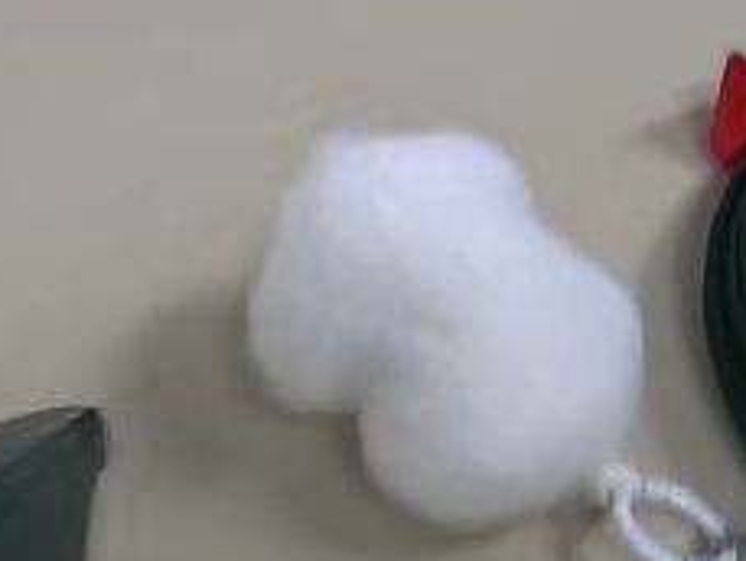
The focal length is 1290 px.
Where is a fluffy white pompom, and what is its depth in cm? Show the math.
Position in the image: (421, 304)
Edges: (290, 190), (607, 461)
Apparent size = sqrt((607 - 290)^2 + (461 - 190)^2) = 417 px
True size: about 6.5 cm
Distance = focal length * true size / apparent size = 1290 * 6.5 / 417 = 20.1 cm
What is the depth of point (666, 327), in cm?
22.5
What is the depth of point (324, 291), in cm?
19.8
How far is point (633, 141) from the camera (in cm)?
25.8
